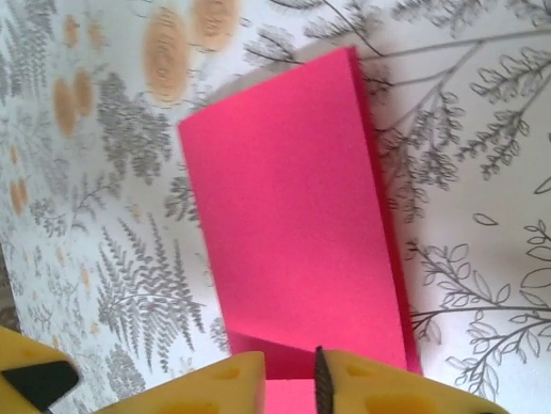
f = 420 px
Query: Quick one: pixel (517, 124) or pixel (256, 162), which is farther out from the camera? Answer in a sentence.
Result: Out of pixel (256, 162) and pixel (517, 124), the one further from the camera is pixel (256, 162).
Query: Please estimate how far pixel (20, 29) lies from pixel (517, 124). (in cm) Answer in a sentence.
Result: As the crow flies, pixel (20, 29) to pixel (517, 124) is 38 cm.
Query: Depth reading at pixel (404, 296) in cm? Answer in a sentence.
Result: Pixel (404, 296) is at a depth of 12 cm.
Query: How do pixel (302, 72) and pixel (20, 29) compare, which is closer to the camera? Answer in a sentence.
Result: For pixel (302, 72) versus pixel (20, 29), closer to the camera is pixel (302, 72).
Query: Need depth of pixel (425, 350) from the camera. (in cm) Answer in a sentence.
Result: Along the camera's viewing axis, pixel (425, 350) is 12 cm out.
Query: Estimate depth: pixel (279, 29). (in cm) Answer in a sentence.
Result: The range from the camera to pixel (279, 29) is 14 cm.
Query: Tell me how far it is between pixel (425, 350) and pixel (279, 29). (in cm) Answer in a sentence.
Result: The vector from pixel (425, 350) to pixel (279, 29) has a length of 11 cm.
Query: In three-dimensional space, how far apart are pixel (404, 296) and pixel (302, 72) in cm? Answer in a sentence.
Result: distance from pixel (404, 296) to pixel (302, 72) is roughly 7 cm
